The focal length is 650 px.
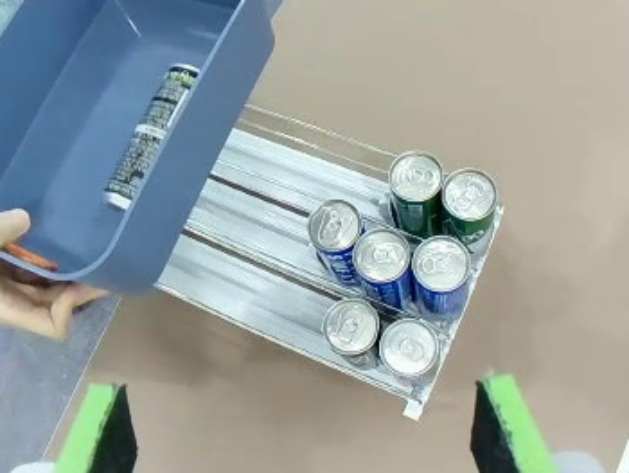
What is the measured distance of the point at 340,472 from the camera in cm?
65.3

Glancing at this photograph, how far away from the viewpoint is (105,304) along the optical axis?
68.76 inches

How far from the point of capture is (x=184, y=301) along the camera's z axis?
745mm

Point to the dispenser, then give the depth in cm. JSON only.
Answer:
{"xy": [250, 267], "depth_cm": 73.9}

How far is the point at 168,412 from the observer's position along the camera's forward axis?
70.5 cm

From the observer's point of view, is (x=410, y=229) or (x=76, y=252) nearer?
(x=76, y=252)

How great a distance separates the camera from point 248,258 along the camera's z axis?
74.4 centimetres

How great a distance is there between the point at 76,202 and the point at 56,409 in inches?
52.99

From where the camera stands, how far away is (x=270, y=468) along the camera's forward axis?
66.5 centimetres

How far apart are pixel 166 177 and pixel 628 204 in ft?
1.718

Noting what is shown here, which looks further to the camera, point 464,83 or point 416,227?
point 464,83

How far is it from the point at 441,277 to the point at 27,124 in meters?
0.401

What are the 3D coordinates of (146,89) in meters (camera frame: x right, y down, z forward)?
(-0.152, -0.132, 0.562)

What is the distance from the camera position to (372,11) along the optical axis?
0.832 metres

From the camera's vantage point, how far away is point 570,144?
724 millimetres

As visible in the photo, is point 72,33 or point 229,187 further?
point 229,187

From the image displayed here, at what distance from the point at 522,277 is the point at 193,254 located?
0.379 meters

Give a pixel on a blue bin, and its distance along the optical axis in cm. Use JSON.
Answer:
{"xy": [232, 78], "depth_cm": 49.6}

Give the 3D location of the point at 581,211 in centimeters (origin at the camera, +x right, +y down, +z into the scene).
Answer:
(30.5, -2.5, 69.6)
